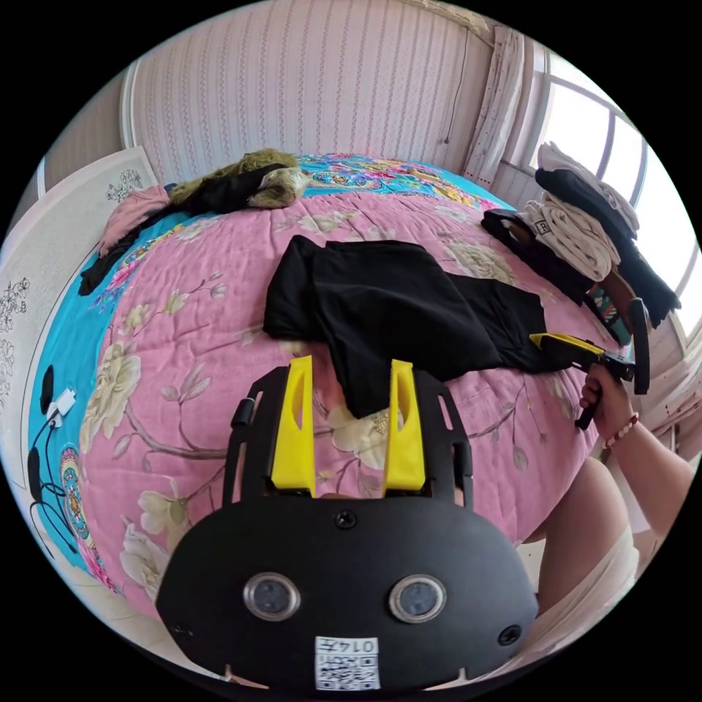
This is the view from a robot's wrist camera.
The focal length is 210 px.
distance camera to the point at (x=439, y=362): 22.4 cm
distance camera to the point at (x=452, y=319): 22.9 cm
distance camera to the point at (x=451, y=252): 41.8 cm
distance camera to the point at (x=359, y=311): 24.1 cm
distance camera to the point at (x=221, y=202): 45.2 cm
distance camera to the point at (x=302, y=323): 23.8 cm
